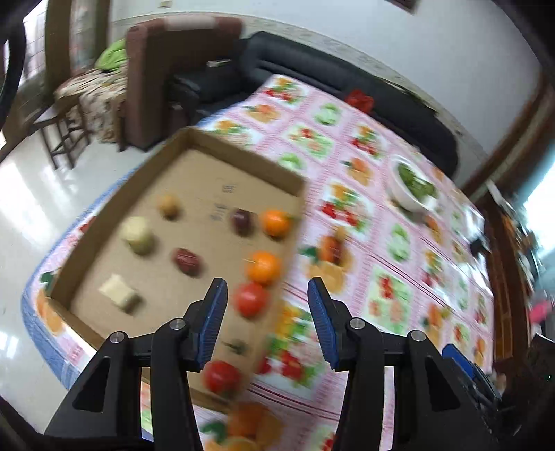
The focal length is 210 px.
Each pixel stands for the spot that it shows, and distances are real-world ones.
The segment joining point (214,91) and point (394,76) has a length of 1304 millimetres.
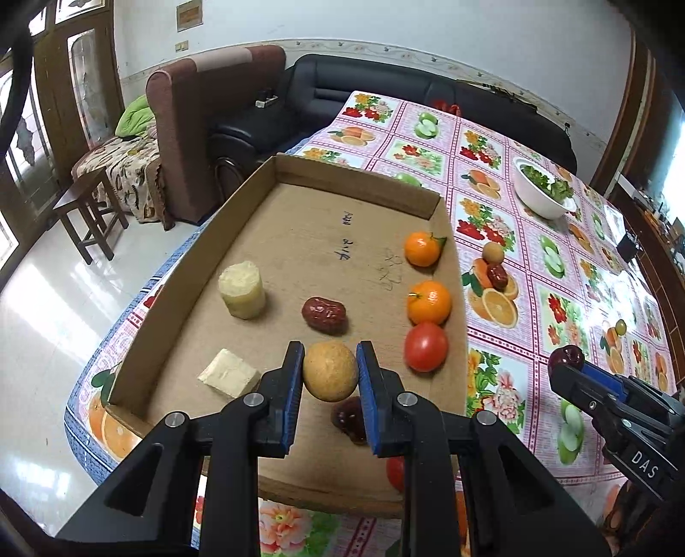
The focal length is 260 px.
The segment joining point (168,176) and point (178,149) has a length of 219 millimetres.
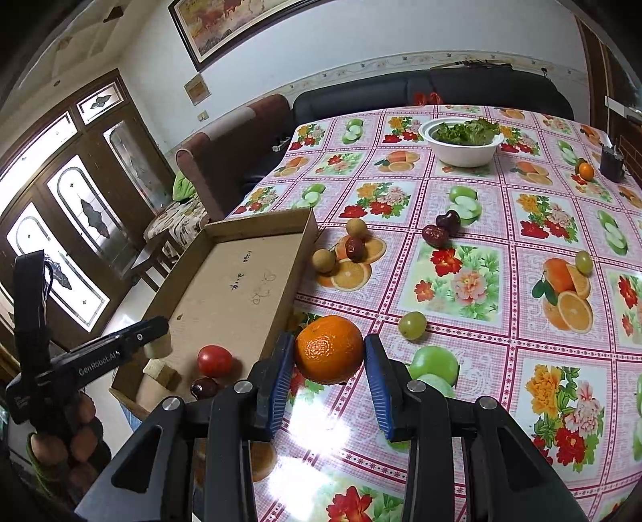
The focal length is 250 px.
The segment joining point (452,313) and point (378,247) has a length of 119 millimetres.
